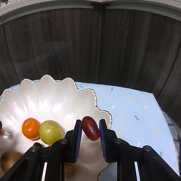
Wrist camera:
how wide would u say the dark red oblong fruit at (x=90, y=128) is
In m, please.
roughly 0.017m
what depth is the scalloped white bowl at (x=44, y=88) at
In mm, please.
roughly 225mm
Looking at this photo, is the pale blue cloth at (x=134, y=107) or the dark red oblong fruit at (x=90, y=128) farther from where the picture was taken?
the pale blue cloth
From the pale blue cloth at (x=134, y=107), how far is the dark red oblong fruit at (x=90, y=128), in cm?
roughly 18.4cm
